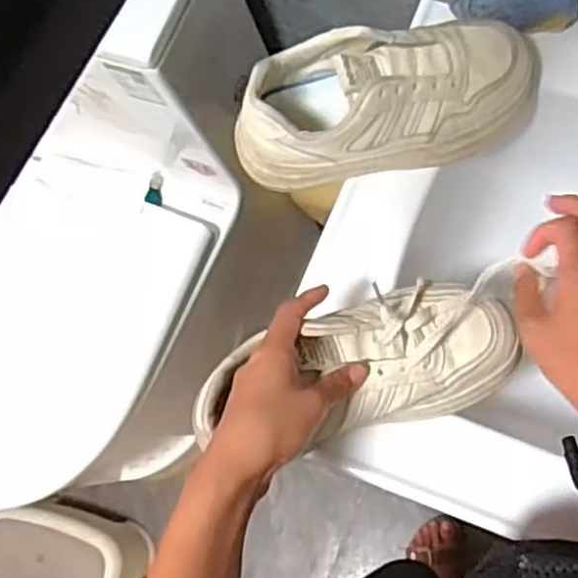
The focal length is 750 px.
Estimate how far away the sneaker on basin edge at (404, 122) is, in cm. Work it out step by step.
Endpoints: (234, 135), (539, 61)
Actual size: about 24.6 cm
Size in pixels = sqrt((539 - 234)^2 + (135 - 61)^2) = 314 px
Distance from the camera = focal length * actual size / size in pixels = 750 * 24.6 / 314 = 58.8 cm
